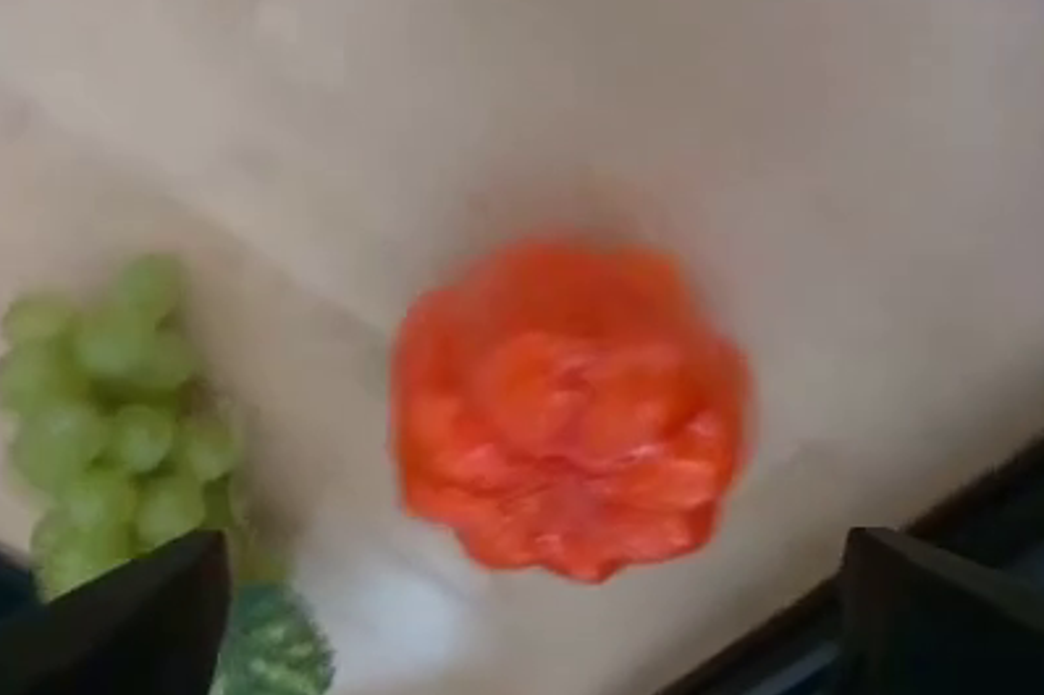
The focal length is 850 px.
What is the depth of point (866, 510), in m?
0.21
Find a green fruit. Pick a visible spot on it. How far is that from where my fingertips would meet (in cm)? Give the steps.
Where the fingertips would meet: pixel (534, 561), depth ≈ 10.9 cm
Green fruit: pixel (43, 310), depth ≈ 20.5 cm
Ahead = object depth − fingertip depth = 20.5 − 10.9 = 9.6 cm
Right of the fingertips ≈ -11.0 cm
Down from the fingertips ≈ -4.4 cm
Distance = √(ahead² + right² + down²) = √(9.6² + (-11.0)² + (-4.4)²) = 15.2 cm
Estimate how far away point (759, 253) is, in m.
0.18
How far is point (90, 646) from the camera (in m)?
0.07
